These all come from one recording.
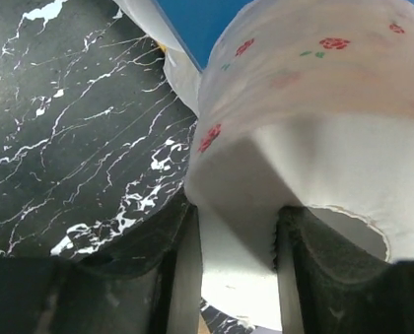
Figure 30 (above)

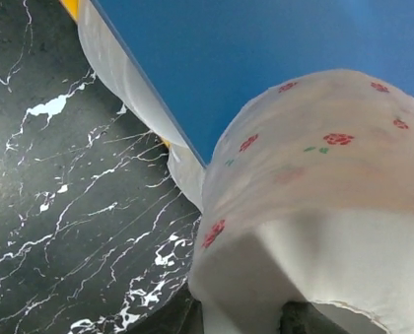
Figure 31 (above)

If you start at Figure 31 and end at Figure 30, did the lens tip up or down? down
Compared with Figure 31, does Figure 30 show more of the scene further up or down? down
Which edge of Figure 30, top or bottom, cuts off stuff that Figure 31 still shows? top
